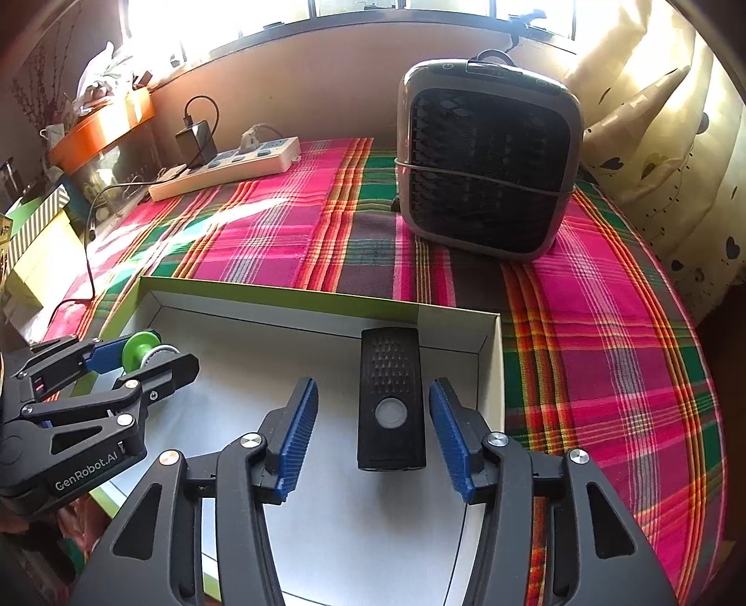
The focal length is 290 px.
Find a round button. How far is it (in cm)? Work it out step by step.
Pixel: (390, 411)
Endpoints: (375, 413), (407, 413)
Apparent size = 407 - 375 = 32 px
True size ≈ 1.3 cm
Depth = focal length * true size / apparent size = 290 * 1.3 / 32 = 11.8 cm
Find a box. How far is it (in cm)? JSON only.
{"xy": [353, 537], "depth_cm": 9.7}
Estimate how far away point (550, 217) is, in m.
0.144
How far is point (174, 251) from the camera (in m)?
0.237
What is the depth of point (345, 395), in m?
0.139
